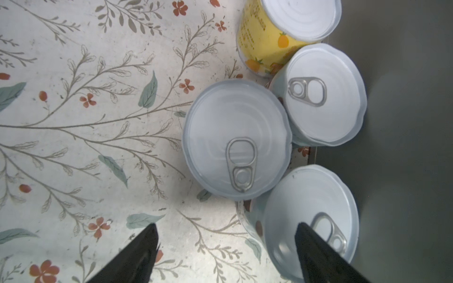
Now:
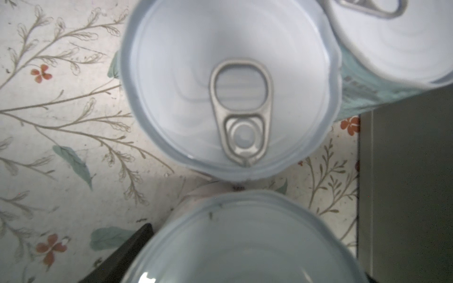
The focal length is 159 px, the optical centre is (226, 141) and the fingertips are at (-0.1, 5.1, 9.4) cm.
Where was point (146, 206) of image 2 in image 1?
[166, 200]
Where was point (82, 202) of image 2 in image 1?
[120, 196]
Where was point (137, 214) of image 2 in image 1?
[159, 205]
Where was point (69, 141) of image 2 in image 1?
[110, 152]
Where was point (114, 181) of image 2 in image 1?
[143, 182]
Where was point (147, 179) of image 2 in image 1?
[166, 181]
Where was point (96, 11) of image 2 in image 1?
[129, 54]
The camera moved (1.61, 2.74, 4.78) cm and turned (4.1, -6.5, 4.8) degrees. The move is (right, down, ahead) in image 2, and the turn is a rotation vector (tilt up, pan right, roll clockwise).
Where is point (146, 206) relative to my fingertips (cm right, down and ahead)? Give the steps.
Same point in image 1: (166, 200)
Lens distortion: small
Corrected for the turn = (166, 200) rotated by (-4.1, 6.5, -4.8) degrees = (190, 215)
Parallax in x = 190 - 146 = 44 px
Pixels from centre = 190 - 226 = -36 px
Depth = (focal length × move right - pixels from centre × move ahead) / parallax = (159 × 1.61 - (-36) × 4.78) / 44 = (255.99 - (-172.08)) / 44 = 428.07 / 44 = 9.7 cm
Right of the camera ≈ -4.9 cm
Down from the camera ≈ 3.7 cm
Offset = (right, down, depth) - fingertips = (-4.9, 3.7, 9.7) - (-0.1, 5.1, 9.4) = (-4.8, -1.4, 0.3) cm
Between the fingers? maybe
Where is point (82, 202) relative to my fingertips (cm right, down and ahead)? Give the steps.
Same point in image 1: (120, 196)
Lens distortion: small
Corrected for the turn = (120, 196) rotated by (-4.1, 6.5, -4.8) degrees = (147, 213)
Parallax in x = 147 - 82 = 65 px
Pixels from centre = 147 - 226 = -79 px
Depth = (focal length × move right - pixels from centre × move ahead) / parallax = (159 × 1.61 - (-79) × 4.78) / 65 = (255.99 - (-377.62)) / 65 = 633.61 / 65 = 9.7 cm
Right of the camera ≈ -8.9 cm
Down from the camera ≈ 3.5 cm
Offset = (right, down, depth) - fingertips = (-8.9, 3.5, 9.7) - (-0.1, 5.1, 9.4) = (-8.8, -1.6, 0.3) cm
Between the fingers? no
